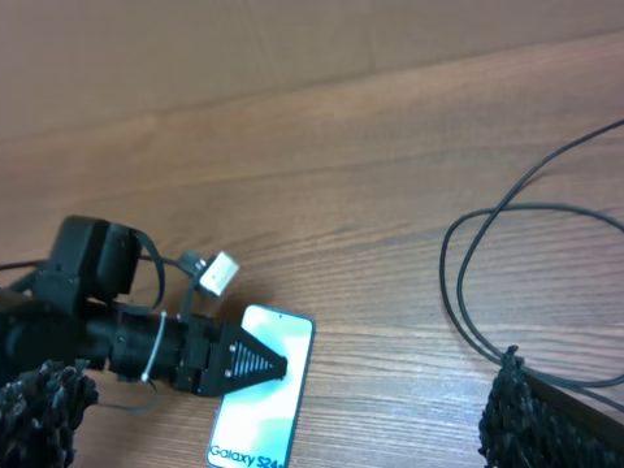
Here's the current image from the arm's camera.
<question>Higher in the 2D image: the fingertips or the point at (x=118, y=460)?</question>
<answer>the fingertips</answer>
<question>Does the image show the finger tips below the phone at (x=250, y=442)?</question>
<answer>no</answer>
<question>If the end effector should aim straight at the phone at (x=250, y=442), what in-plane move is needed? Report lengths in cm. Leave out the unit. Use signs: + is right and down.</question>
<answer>[-3.9, 28.4]</answer>
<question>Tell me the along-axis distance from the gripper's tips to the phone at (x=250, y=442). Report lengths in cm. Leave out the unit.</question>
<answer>21.4</answer>
